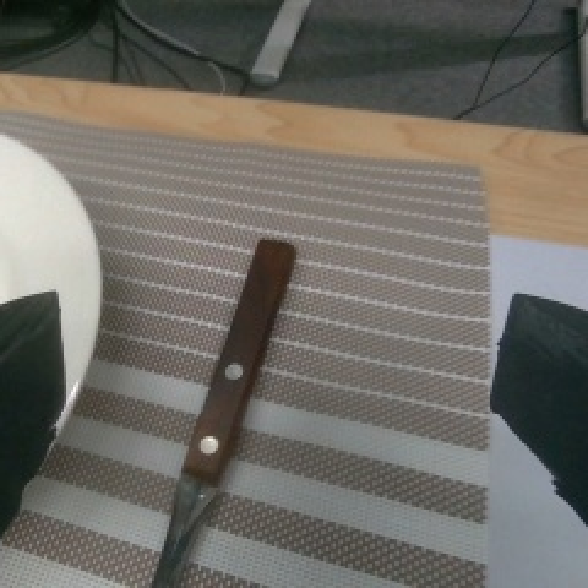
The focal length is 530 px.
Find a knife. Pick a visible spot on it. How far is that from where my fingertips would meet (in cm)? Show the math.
Where the fingertips would meet: pixel (266, 324), depth: about 11.2 cm
Knife: pixel (216, 432), depth: about 17.4 cm
Forward = object depth - fingertip depth = 17.4 - 11.2 = 6.2 cm
Right of the fingertips: about -1.1 cm
Down from the fingertips: about 3.9 cm
Straight-line distance = sqrt(forward^2 + right^2 + down^2) = sqrt(6.2^2 + (-1.1)^2 + 3.9^2) = 7.4 cm
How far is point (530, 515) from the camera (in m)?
0.162
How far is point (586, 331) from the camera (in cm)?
7.6
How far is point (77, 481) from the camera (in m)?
0.176
